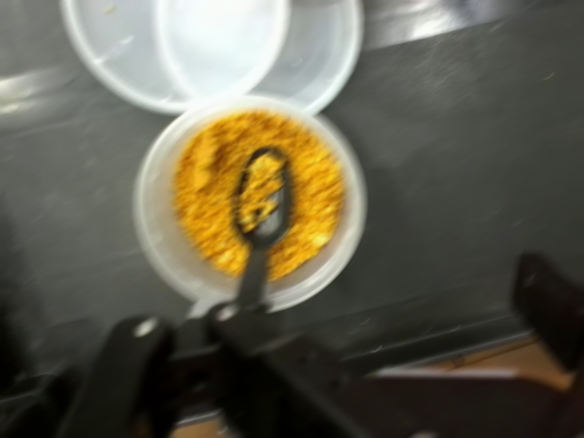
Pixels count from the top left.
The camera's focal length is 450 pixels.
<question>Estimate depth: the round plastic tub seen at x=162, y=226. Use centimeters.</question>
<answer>around 24.7 cm</answer>
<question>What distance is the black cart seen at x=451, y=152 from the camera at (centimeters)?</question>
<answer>around 28.3 cm</answer>
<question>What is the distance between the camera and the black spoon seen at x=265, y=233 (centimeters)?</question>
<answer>around 25.5 cm</answer>
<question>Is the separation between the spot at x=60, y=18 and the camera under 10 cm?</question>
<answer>no</answer>
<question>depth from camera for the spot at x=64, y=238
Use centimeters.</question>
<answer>around 29.0 cm</answer>
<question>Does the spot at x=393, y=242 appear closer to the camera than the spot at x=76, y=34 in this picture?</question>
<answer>no</answer>
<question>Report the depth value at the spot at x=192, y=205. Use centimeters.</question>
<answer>around 26.4 cm</answer>
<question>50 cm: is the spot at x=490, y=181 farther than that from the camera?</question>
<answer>no</answer>
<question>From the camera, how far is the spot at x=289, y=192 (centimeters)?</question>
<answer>around 25.3 cm</answer>
